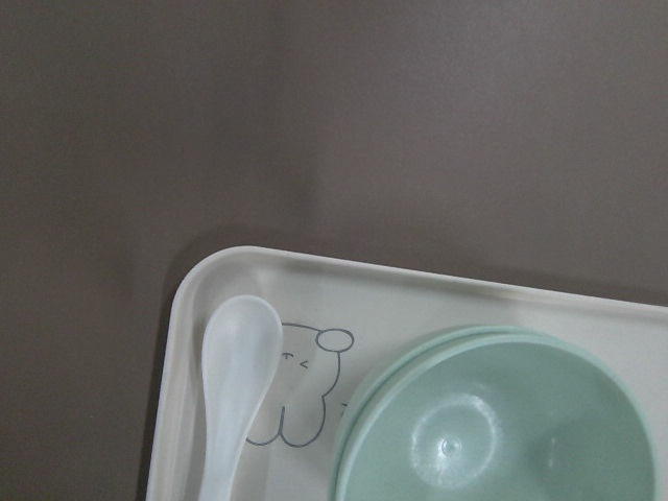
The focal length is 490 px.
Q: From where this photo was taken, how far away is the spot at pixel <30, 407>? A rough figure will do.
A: The spot at pixel <30, 407> lies at roughly 9in from the camera.
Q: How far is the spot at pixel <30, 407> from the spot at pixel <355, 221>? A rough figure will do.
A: From the spot at pixel <30, 407> to the spot at pixel <355, 221> it is 7in.
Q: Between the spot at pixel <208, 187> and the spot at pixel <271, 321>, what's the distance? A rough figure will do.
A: The estimated distance from the spot at pixel <271, 321> to the spot at pixel <208, 187> is 3in.
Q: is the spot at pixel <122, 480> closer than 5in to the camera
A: no
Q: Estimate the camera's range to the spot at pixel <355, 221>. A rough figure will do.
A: The camera depth at the spot at pixel <355, 221> is 10in.
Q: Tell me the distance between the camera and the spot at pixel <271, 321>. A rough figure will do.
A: Seen from the camera, the spot at pixel <271, 321> lies at a depth of 9in.
